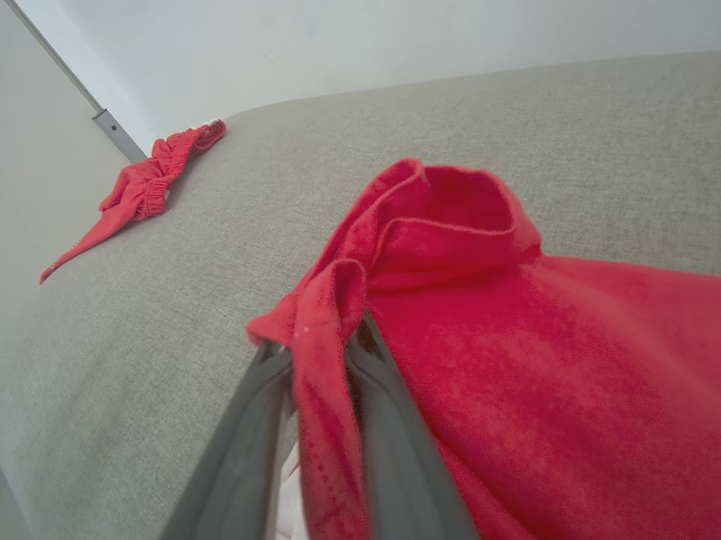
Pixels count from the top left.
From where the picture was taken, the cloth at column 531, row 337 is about 12.5 centimeters away.
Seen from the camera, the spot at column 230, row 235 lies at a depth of 27.1 centimeters.
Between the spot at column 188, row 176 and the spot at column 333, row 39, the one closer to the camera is the spot at column 188, row 176.
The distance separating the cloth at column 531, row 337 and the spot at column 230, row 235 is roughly 21.8 centimeters.
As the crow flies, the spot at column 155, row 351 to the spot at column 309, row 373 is 19.6 centimeters.
